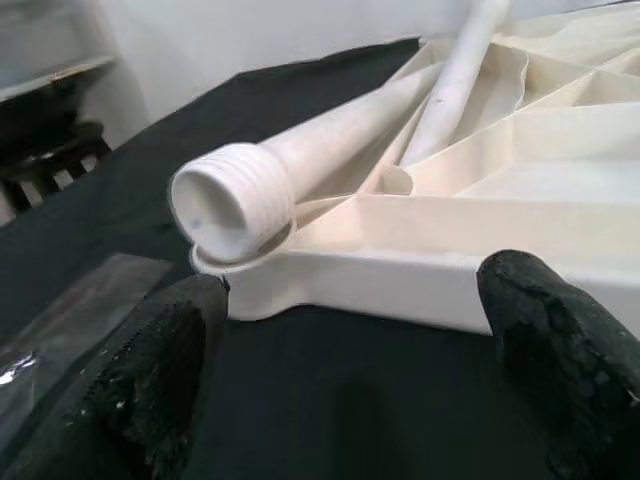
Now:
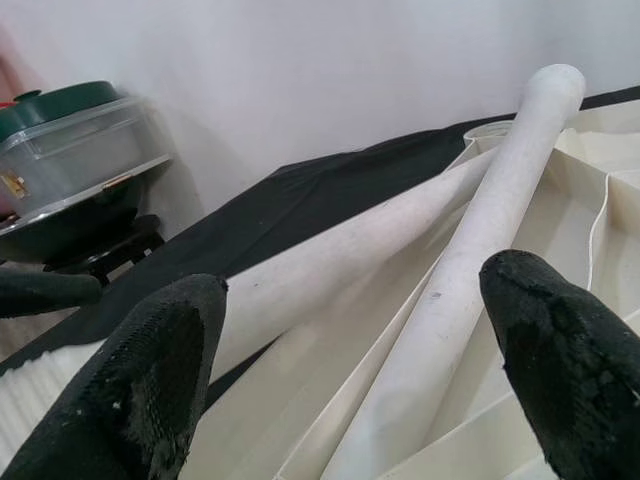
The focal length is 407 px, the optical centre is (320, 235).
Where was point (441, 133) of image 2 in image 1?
[390, 47]
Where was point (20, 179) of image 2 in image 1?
out of view
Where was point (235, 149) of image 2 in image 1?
[192, 53]
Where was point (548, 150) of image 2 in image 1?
[486, 39]
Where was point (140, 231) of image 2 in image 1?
[81, 136]
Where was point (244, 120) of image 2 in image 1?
[203, 24]
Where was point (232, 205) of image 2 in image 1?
[199, 103]
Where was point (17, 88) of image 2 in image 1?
out of view
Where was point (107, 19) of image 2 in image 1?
out of view
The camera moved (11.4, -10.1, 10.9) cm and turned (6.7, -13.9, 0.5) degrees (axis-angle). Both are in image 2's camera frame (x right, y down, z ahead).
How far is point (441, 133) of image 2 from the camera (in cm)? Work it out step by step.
Match in image 1: (390, 47)
Lens distortion: small
Without the rotation = (390, 47) rotated by (-6.7, 13.9, -0.5) degrees = (491, 90)
Disparity in x = 491 - 441 = 50 px
Pixels from centre = 491 - 320 = 171 px
Depth = (focal length * move right - pixels from centre * move ahead) / disparity = (407 * 11.4 - 171 * 10.9) / 50 = (4639.8 - 1863.9) / 50 = 2775.9 / 50 = 55.5 cm
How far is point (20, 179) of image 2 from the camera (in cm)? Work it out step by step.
Match in image 1: out of view, so can't triangulate
Depth by eye: about 87.7 cm
